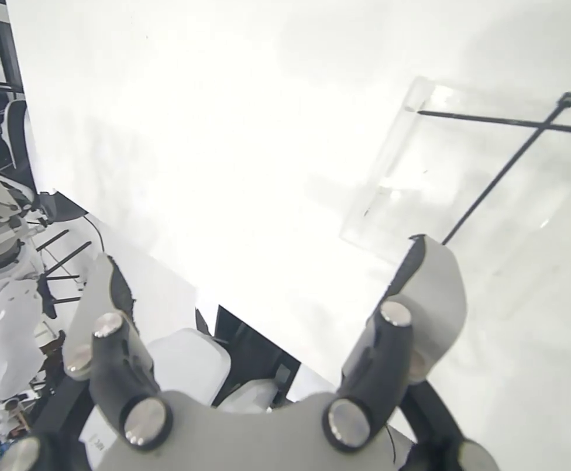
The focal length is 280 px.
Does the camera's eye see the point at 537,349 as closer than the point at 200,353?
Yes

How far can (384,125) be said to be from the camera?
0.184m

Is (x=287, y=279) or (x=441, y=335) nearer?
(x=441, y=335)

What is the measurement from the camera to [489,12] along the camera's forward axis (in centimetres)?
14.8

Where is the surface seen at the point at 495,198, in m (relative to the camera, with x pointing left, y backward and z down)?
(-0.120, -0.168, -0.021)

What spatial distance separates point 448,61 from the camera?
161mm

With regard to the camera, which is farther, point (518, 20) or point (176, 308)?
point (176, 308)

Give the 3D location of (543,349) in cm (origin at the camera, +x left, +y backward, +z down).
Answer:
(-15.6, -17.7, 7.0)

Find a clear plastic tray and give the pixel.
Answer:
(392, 175)

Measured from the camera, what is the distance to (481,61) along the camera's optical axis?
155mm

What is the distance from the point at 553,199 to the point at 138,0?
37.4 centimetres

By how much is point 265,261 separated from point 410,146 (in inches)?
6.13

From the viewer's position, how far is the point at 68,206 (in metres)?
1.471

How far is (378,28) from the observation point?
171mm

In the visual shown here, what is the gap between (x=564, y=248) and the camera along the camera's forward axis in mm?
160

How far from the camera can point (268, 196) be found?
0.244 metres

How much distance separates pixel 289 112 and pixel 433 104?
0.096 meters

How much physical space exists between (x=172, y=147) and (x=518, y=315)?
330 millimetres

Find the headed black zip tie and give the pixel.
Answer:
(498, 179)
